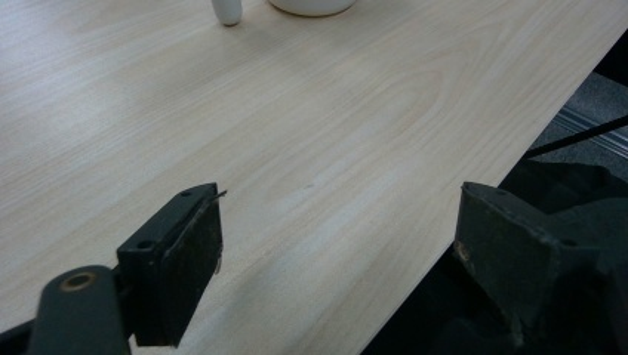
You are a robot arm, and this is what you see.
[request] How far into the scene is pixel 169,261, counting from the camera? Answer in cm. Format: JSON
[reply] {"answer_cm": 6.6}
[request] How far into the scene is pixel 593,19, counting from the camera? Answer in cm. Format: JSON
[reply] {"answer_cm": 22.5}
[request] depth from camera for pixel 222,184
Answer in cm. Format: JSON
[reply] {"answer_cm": 14.2}
